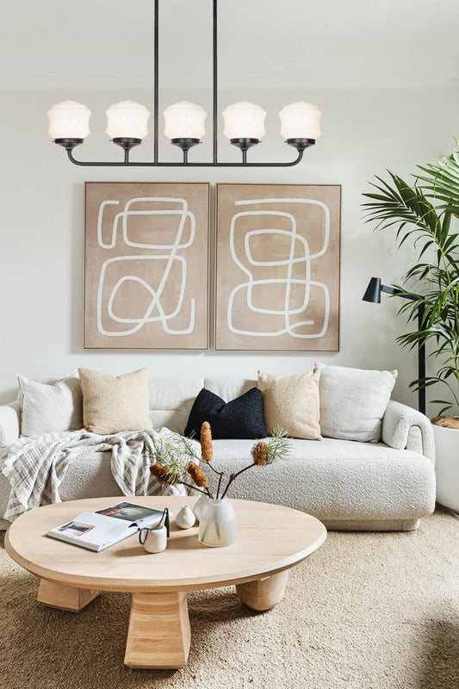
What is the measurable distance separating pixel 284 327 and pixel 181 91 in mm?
1713

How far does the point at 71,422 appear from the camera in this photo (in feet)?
12.0

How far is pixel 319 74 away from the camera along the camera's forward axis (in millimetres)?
4039

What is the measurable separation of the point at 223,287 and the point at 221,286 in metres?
0.01

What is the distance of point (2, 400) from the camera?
418 cm

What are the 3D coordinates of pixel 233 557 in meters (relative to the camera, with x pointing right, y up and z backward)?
(0.01, -0.69, -1.98)

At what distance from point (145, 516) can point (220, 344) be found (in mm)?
1910

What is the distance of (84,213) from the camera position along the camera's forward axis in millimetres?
4082

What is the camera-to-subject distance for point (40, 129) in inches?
162

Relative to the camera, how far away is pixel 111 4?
10.6ft

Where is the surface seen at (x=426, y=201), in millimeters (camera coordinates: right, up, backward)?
(1164, 841, -3633)

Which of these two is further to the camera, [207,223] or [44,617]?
[207,223]

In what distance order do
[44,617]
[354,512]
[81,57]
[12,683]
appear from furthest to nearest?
1. [81,57]
2. [354,512]
3. [44,617]
4. [12,683]

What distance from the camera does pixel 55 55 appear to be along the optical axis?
153 inches

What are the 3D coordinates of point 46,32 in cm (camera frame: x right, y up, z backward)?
(-106, 181, -358)

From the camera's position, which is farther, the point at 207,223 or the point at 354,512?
the point at 207,223

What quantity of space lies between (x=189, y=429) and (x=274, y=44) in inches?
93.4

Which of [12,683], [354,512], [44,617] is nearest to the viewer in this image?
[12,683]

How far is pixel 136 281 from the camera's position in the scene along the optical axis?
4094 millimetres

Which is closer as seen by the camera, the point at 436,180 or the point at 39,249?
the point at 436,180

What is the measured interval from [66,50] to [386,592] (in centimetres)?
352

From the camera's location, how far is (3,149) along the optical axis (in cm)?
410

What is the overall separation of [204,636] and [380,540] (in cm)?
129
